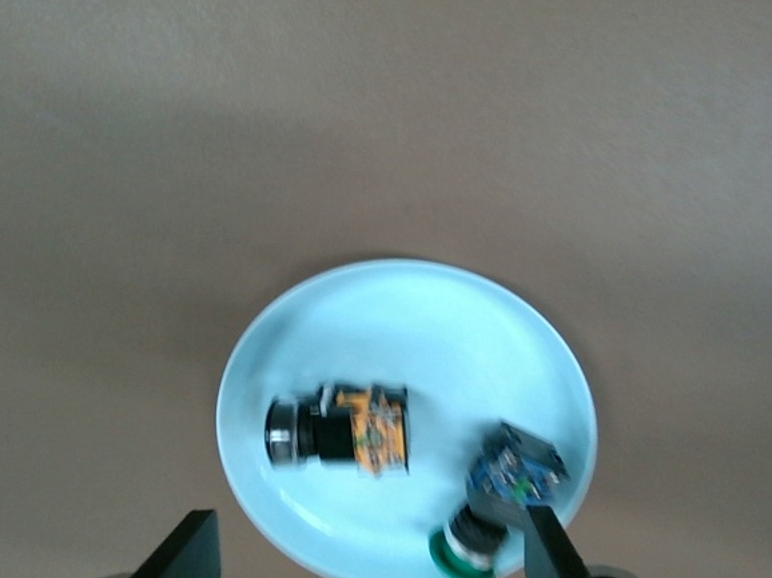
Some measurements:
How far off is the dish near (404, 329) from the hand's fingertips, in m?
roughly 0.103 m

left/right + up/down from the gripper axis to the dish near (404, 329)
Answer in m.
right: 0.008 m; up: 0.052 m

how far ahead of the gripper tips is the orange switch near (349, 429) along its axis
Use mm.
roughly 74 mm

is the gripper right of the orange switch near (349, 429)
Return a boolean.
true

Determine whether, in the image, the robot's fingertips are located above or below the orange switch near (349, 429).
below

